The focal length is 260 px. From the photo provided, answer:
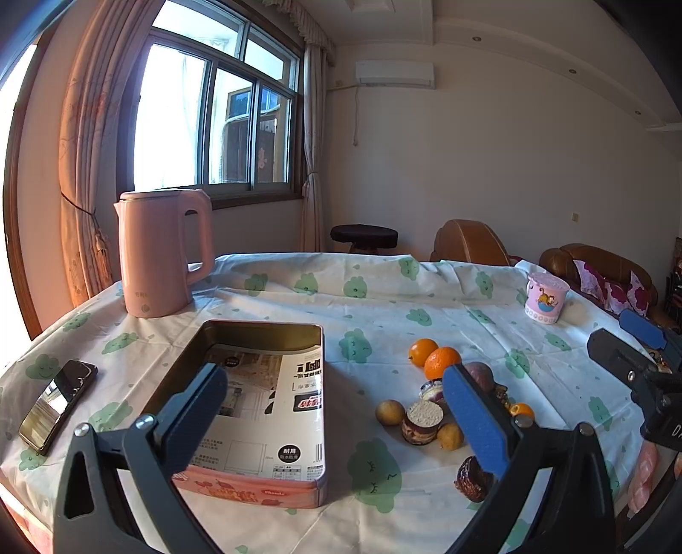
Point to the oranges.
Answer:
(441, 362)

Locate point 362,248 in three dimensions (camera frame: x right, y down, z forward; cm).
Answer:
(24.5, -36.8, 220.4)

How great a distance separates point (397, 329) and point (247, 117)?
195.3cm

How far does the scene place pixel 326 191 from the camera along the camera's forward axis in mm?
2546

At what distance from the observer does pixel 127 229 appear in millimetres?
316

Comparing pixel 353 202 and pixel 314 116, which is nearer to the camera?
pixel 314 116

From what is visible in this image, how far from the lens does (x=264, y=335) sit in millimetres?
311

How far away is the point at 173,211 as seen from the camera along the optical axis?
1.177 ft

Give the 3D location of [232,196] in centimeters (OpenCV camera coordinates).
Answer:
(-64.8, -61.4, 151.7)

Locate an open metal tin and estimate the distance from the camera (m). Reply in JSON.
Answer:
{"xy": [264, 392], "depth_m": 0.253}

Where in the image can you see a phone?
(58, 405)

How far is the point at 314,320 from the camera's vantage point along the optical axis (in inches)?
15.24

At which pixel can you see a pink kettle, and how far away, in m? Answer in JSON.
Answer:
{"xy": [162, 252], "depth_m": 0.363}

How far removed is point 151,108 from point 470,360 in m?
1.56

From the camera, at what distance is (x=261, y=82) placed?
4.822ft

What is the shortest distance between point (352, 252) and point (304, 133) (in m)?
1.24

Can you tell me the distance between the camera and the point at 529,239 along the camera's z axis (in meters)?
2.08

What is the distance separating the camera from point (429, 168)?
2208mm

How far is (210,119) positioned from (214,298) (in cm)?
137.6

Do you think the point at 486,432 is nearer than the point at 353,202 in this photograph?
Yes
